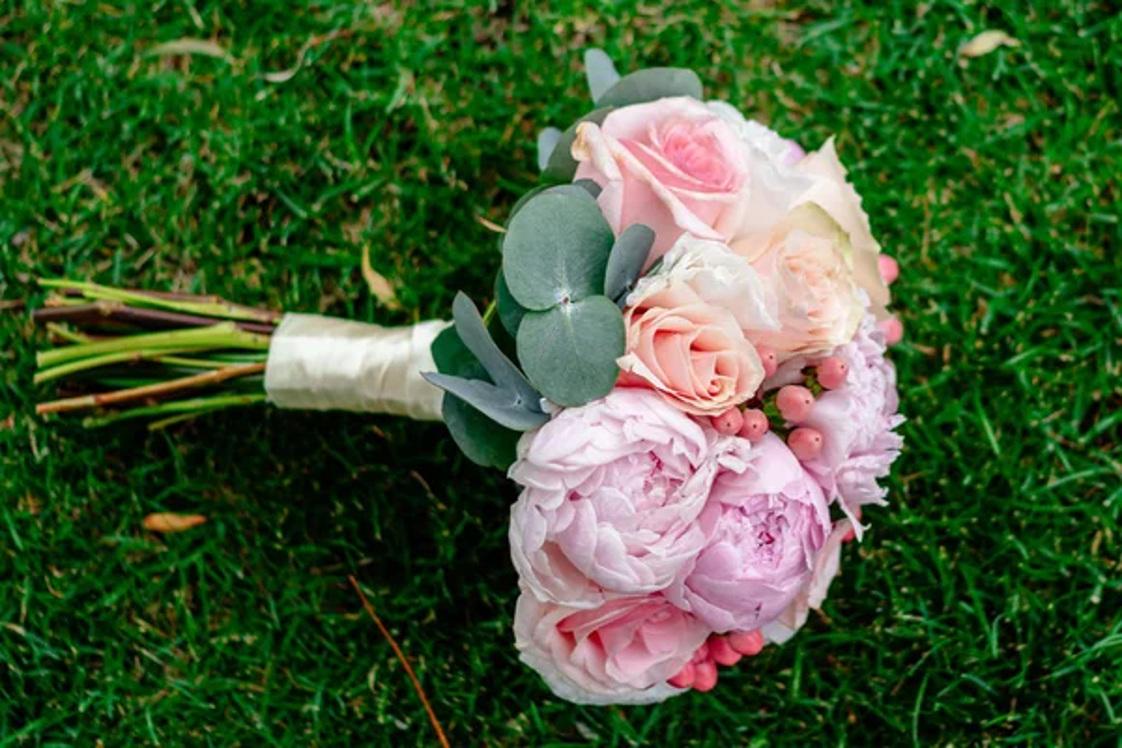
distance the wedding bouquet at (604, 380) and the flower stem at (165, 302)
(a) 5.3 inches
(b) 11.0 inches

(b) 11.0 inches

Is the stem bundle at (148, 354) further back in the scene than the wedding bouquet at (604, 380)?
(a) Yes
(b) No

(a) Yes

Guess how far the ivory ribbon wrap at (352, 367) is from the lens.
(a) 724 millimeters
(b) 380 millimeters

(a) 724 millimeters

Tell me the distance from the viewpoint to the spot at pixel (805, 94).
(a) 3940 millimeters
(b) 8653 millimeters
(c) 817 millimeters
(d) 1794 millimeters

(c) 817 millimeters

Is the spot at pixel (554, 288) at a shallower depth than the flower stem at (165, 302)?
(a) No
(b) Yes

(b) Yes

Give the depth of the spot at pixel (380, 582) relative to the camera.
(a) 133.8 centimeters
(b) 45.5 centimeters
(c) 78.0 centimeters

(c) 78.0 centimeters

